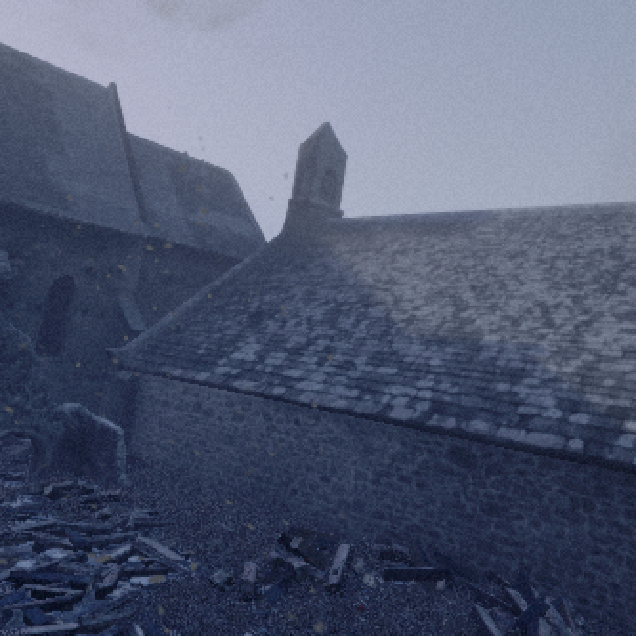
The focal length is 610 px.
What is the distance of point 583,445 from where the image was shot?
9.94 metres

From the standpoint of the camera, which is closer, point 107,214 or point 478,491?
point 478,491

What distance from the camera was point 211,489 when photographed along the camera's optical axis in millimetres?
14975

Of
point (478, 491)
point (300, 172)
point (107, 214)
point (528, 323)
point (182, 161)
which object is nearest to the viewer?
point (478, 491)

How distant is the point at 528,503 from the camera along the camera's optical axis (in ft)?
34.7

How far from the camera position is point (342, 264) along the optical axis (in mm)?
19842

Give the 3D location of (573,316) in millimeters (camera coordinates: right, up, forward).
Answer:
(5645, 53, 12829)

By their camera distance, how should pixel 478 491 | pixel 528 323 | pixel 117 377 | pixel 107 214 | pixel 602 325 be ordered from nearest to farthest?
1. pixel 478 491
2. pixel 602 325
3. pixel 528 323
4. pixel 117 377
5. pixel 107 214

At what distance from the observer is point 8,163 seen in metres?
19.8

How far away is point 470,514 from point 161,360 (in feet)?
36.5

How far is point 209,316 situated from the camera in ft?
67.6

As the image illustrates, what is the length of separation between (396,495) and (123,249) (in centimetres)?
1374

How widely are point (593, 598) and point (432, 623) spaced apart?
2640 millimetres

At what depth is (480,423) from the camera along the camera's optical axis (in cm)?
1141

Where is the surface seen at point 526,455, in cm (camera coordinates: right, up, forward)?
(375, -243, 1073)

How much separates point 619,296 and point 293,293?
32.8 ft

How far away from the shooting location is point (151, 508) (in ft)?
46.4

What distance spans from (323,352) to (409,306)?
2541 millimetres

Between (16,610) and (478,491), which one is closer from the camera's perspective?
(16,610)

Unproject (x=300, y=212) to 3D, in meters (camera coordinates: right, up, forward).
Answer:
(-0.55, 4.17, 23.93)

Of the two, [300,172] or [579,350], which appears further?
[300,172]

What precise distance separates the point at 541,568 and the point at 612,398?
315 cm

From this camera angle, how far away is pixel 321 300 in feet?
60.0
